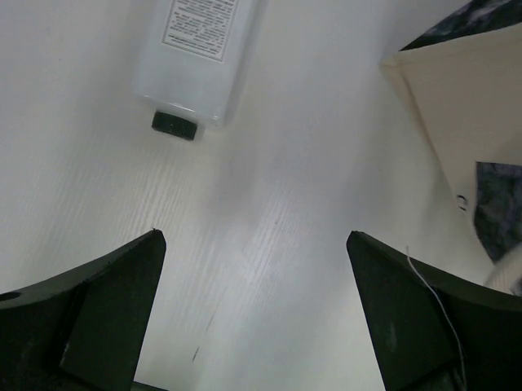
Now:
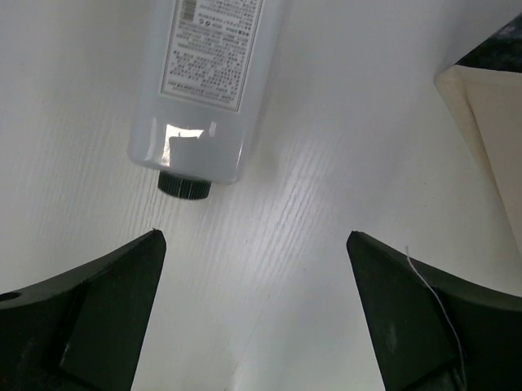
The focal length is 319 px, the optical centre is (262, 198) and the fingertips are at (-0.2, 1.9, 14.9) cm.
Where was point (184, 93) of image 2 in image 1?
[180, 44]
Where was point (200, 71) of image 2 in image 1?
[194, 28]
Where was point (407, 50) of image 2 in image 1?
[356, 41]
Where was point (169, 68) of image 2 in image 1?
[170, 24]
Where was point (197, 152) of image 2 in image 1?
[189, 88]
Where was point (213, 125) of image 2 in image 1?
[202, 69]
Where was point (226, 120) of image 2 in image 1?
[212, 67]
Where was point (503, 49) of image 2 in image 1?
[429, 42]
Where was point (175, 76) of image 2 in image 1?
[174, 31]
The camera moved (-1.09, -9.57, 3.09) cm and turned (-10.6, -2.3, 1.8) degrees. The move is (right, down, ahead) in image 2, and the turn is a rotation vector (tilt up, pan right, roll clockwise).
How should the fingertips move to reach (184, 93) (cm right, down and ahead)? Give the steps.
Same point in image 1: (180, 44)
Lens distortion: small
With the camera's turn undone = (180, 44) rotated by (10.6, 2.3, -1.8) degrees = (179, -32)
Parallax in y = -32 - 93 = -125 px
Pixels from centre = -32 - 198 = -230 px
Depth = (focal length · move down - pixels from centre · move ahead) / parallax = (319 · (-9.57) - (-230) · 3.09) / (-125) = (-3052.83 - (-710.7)) / (-125) = -2342.13 / (-125) = 18.7 cm
Right of the camera = (x - centre x) · depth / focal length = (184 - 262) · 18.7 / 319 = -4.6 cm
Down from the camera = (y - centre y) · depth / focal length = (93 - 198) · 18.7 / 319 = -6.2 cm
Offset = (right, down, depth) - fingertips = (-4.6, -6.2, 18.7) - (-0.2, 1.9, 14.9) = (-4.4, -8.1, 3.8) cm
Between the fingers? no
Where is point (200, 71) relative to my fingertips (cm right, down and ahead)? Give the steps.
Same point in image 1: (194, 28)
Lens distortion: small
With the camera's turn undone = (194, 28) rotated by (10.6, 2.3, -1.8) degrees = (193, -53)
Parallax in y = -53 - 71 = -124 px
Pixels from centre = -53 - 198 = -251 px
Depth = (focal length · move down - pixels from centre · move ahead) / parallax = (319 · (-9.57) - (-251) · 3.09) / (-124) = (-3052.83 - (-775.59)) / (-124) = -2277.24 / (-124) = 18.4 cm
Right of the camera = (x - centre x) · depth / focal length = (200 - 262) · 18.4 / 319 = -3.6 cm
Down from the camera = (y - centre y) · depth / focal length = (71 - 198) · 18.4 / 319 = -7.3 cm
Offset = (right, down, depth) - fingertips = (-3.6, -7.3, 18.4) - (-0.2, 1.9, 14.9) = (-3.4, -9.2, 3.5) cm
Between the fingers? no
